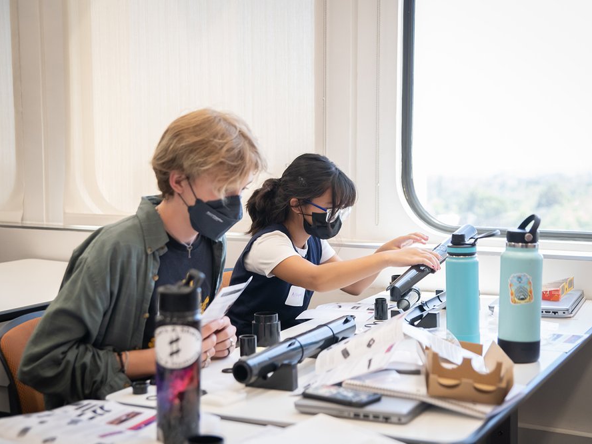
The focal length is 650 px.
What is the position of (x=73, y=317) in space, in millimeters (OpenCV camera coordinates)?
(-503, 216, 1487)

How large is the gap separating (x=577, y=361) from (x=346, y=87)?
151 cm

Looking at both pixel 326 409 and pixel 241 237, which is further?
pixel 241 237

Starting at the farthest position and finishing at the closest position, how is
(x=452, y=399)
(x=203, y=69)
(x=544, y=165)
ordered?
1. (x=203, y=69)
2. (x=544, y=165)
3. (x=452, y=399)

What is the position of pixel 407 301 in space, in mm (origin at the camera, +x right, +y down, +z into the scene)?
(361, 259, 2115)

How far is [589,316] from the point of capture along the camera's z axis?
211cm

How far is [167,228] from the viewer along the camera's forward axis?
1697mm

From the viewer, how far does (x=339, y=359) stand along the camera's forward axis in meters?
1.39

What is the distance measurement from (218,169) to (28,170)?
2646mm

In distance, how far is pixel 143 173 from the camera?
3.54 meters

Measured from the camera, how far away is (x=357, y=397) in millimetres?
1181

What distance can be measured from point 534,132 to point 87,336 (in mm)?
2090

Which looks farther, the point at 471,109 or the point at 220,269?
the point at 471,109

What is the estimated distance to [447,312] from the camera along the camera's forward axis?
1.56 metres

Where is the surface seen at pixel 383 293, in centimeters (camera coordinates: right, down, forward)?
(35, 29, 262)

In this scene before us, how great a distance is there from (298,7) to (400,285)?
5.50 feet

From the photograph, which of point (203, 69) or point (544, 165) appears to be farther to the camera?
point (203, 69)

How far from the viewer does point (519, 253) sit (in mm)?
1433

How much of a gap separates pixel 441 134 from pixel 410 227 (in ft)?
1.50

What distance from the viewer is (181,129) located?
5.23 ft

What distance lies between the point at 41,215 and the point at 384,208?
205 cm

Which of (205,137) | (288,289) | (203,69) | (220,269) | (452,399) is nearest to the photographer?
(452,399)

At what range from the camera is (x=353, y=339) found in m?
1.43
